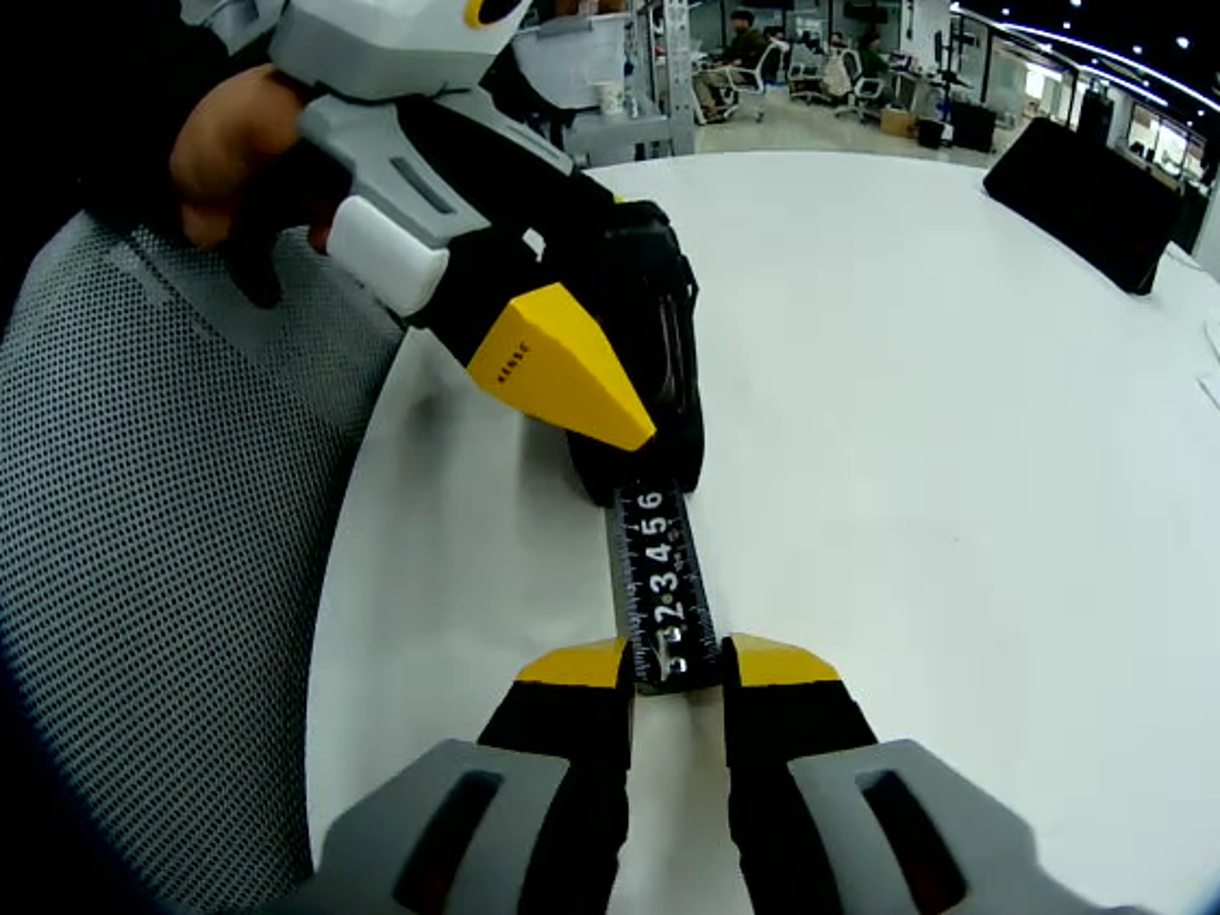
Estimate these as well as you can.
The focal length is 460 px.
- With the gripper opened to 1.3 cm, will the tape measure fit between the fingers?
Options: Yes | No
- No
